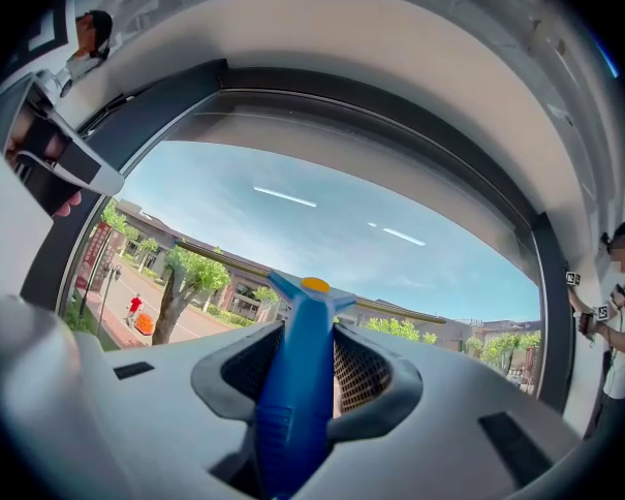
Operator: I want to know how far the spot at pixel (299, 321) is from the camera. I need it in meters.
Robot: 0.093
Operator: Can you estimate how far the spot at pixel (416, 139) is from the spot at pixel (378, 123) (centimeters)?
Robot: 14.3
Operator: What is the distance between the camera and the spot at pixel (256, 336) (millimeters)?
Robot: 77
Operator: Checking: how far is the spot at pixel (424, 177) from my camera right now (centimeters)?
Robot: 51.3
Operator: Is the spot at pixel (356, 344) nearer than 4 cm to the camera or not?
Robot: no
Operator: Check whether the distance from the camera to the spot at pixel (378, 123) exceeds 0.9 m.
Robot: no
